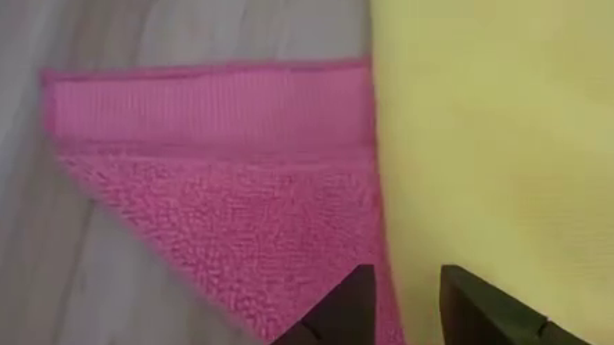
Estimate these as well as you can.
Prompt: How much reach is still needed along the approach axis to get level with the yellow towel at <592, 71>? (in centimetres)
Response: 6.2 centimetres or so.

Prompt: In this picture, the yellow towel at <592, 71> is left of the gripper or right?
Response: I'd say right.

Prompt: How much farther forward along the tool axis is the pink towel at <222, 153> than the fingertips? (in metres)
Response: 0.049 metres along the approach axis.

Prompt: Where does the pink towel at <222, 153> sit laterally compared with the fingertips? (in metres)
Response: 0.057 metres to the left, more or less.

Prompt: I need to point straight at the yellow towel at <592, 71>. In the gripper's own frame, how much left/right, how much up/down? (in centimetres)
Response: The gripper should go 6.7 centimetres to the right and 4.4 centimetres up.

